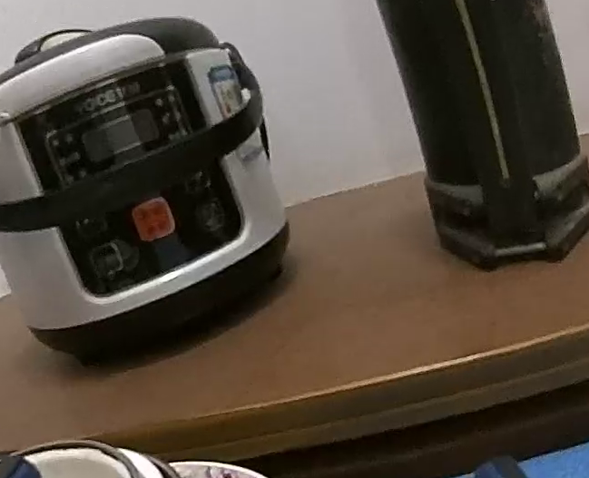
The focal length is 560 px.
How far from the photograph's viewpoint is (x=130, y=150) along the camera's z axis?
12.07 inches

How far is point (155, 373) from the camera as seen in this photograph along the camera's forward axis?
31.3 centimetres

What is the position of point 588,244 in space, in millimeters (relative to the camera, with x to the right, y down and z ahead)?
(181, -1, 310)

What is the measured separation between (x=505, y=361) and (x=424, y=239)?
178 mm

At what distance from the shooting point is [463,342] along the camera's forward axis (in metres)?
0.250

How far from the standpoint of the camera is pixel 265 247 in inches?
14.26

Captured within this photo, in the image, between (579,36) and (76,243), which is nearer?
(76,243)

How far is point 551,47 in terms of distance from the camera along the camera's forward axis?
0.986 feet

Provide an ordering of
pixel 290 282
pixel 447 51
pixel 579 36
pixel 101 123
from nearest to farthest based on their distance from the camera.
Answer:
pixel 447 51
pixel 101 123
pixel 290 282
pixel 579 36

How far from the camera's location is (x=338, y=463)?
0.838 feet

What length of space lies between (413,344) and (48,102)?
236 mm

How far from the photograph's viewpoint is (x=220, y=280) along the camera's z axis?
0.337 meters

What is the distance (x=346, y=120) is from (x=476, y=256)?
0.322 metres

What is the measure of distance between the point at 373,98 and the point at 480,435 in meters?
0.432

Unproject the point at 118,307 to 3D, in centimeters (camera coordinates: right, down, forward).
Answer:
(-10.3, 3.9, 31.3)

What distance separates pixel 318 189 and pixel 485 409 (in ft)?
1.354

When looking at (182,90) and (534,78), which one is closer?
(534,78)

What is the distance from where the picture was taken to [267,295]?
15.11 inches

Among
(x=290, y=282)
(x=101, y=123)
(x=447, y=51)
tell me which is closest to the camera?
(x=447, y=51)

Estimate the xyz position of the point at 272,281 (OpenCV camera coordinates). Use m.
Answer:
(-0.016, 0.031, 0.405)

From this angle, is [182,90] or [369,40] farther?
[369,40]

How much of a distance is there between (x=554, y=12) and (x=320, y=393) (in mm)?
540

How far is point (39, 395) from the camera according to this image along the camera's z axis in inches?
13.00
